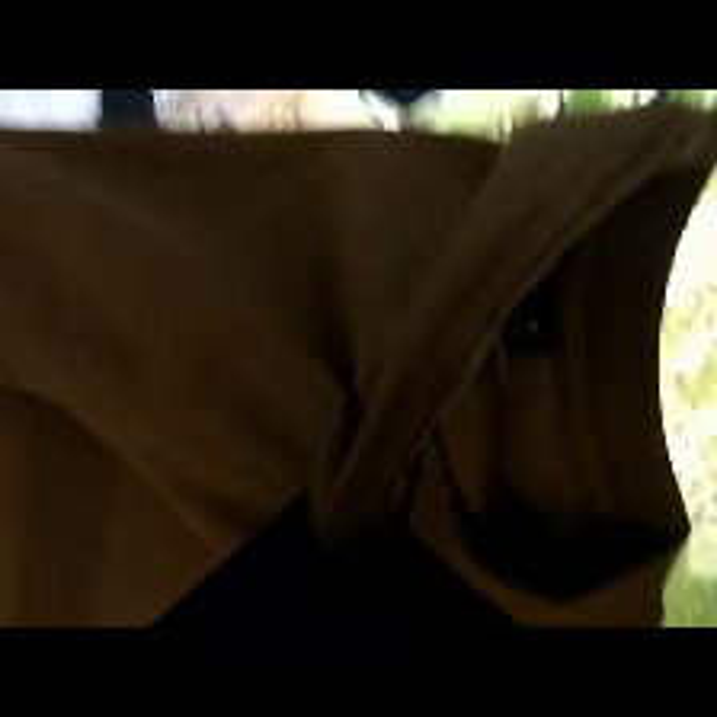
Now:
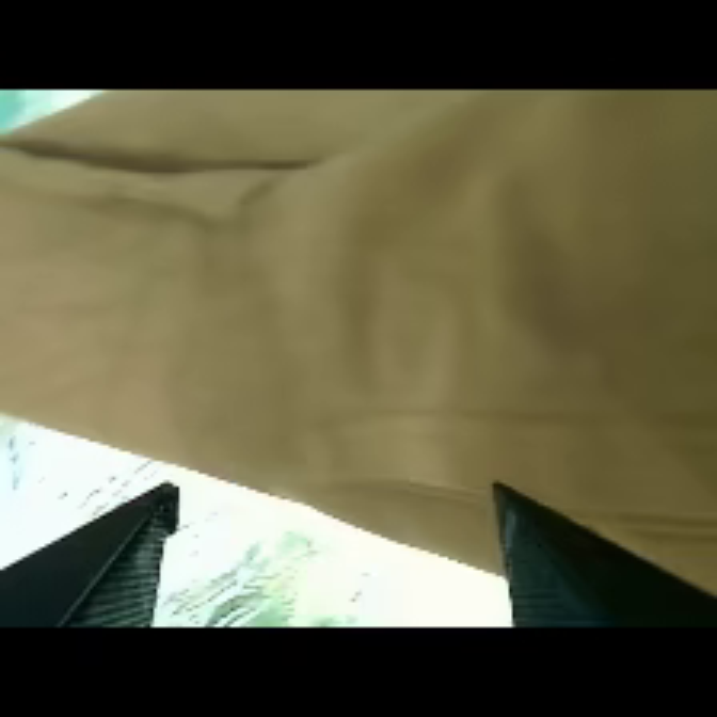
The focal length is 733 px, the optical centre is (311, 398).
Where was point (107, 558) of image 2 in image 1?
on the gripper
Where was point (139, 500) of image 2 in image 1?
on the gripper
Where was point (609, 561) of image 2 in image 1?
on the gripper
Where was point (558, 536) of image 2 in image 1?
on the gripper
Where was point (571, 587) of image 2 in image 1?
on the gripper
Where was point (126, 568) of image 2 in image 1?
on the gripper
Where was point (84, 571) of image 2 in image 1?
on the gripper
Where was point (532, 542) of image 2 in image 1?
on the gripper
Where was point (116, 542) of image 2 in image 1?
on the gripper
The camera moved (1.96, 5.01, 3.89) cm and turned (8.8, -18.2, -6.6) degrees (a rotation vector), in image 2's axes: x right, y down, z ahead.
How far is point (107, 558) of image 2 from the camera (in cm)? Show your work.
Match in image 1: it moves with the camera, so can't triangulate
Depth ≈ 12.7 cm
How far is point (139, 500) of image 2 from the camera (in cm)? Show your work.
Match in image 1: it moves with the camera, so can't triangulate
Depth ≈ 15.2 cm
